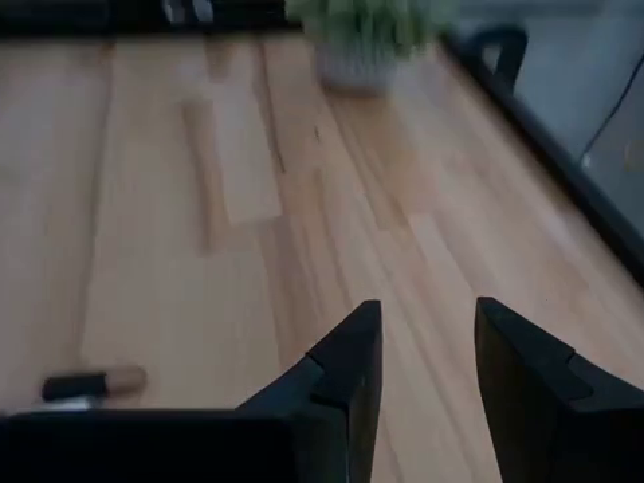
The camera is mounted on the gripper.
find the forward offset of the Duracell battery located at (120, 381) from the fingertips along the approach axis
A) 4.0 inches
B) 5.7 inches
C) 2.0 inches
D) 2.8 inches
A
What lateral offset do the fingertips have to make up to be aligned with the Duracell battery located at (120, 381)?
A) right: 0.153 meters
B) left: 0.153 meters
B
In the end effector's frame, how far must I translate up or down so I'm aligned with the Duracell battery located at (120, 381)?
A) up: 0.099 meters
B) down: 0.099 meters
B
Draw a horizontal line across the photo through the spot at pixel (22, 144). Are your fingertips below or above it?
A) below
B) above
A
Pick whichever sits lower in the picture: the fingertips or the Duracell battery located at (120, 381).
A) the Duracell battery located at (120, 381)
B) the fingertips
A
